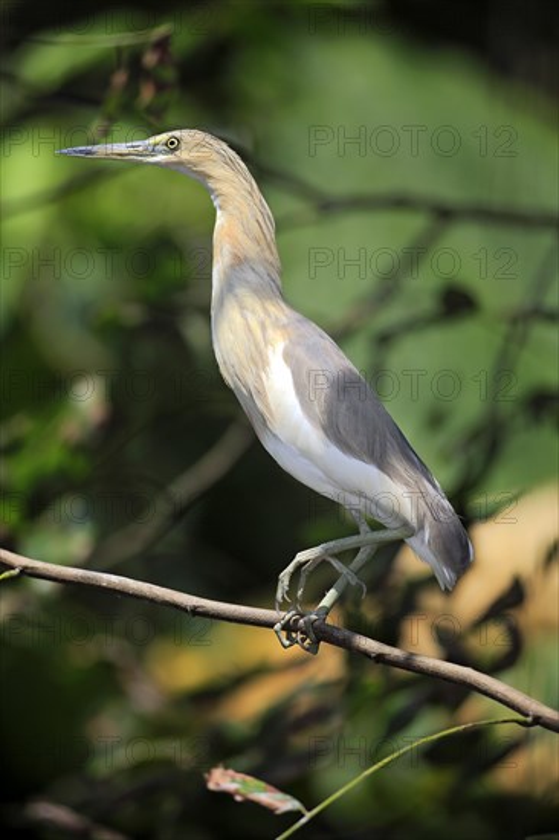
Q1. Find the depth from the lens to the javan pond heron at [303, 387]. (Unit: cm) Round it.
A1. 151

